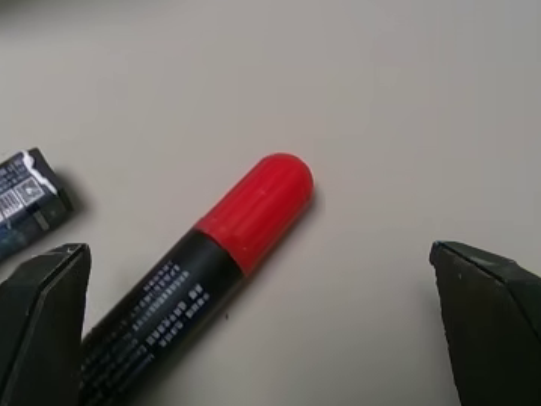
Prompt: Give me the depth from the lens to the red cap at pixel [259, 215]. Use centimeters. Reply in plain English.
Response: In camera coordinates, the red cap at pixel [259, 215] has a depth of 14.3 cm.

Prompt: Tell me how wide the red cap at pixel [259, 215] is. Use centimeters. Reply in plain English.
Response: A grasp on the red cap at pixel [259, 215] requires a jaw opening of about 1.7 cm.

